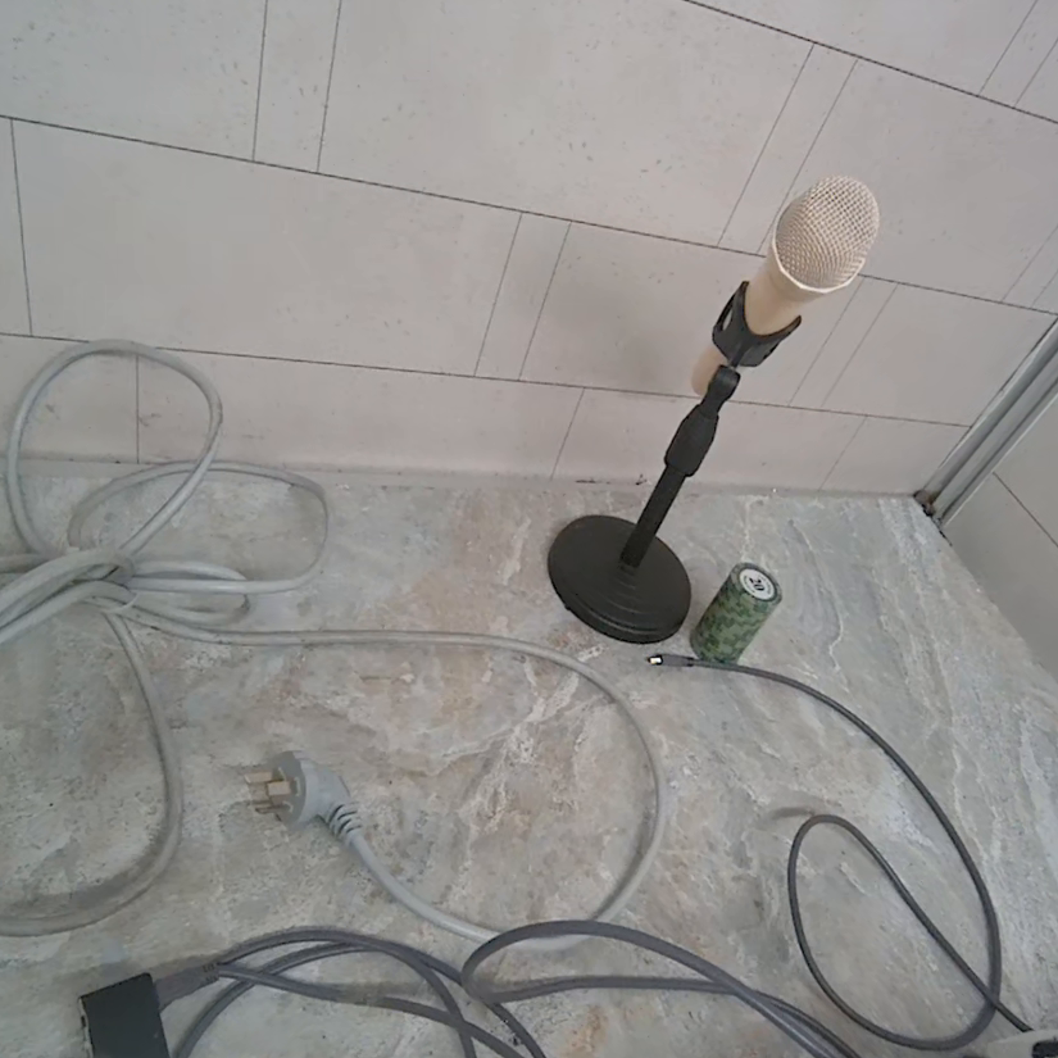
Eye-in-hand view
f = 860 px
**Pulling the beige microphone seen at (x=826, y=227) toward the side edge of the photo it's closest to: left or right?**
Right

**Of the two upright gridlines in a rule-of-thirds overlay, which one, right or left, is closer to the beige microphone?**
Right

